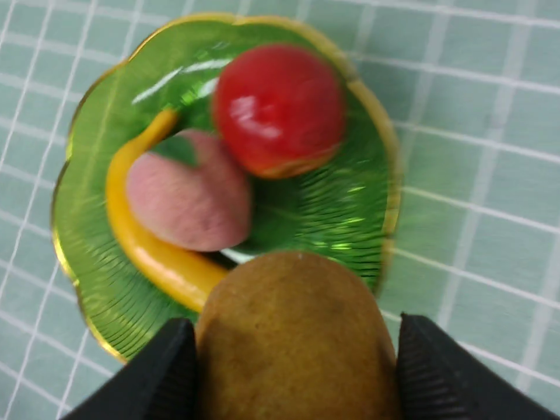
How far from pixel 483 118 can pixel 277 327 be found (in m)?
0.259

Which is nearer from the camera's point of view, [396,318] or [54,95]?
[396,318]

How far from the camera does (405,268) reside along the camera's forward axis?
331 mm

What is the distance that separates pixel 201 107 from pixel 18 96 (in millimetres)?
217

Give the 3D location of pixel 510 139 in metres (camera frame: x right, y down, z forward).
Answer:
(0.138, -0.042, 0.319)

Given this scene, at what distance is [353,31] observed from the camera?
0.370 metres

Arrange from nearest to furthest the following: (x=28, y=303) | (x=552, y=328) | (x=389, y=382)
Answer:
(x=389, y=382)
(x=552, y=328)
(x=28, y=303)

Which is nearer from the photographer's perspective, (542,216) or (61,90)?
(542,216)

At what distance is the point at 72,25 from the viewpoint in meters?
0.466

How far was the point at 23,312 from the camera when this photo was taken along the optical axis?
0.445 metres

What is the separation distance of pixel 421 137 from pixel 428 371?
263 mm

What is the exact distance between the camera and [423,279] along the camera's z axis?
1.069ft

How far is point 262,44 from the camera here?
0.349m

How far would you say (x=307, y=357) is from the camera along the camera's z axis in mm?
109

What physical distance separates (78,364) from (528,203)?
344 mm

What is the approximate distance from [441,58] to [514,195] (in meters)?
0.099

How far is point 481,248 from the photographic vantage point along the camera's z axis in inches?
12.42

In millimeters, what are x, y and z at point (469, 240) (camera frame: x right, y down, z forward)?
(114, 18, 319)

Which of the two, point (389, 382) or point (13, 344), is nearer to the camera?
point (389, 382)

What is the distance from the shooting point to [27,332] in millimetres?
440

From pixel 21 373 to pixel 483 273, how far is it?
370 millimetres

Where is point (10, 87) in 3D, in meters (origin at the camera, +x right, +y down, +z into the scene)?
(-0.246, -0.112, 0.487)

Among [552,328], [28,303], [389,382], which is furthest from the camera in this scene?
[28,303]
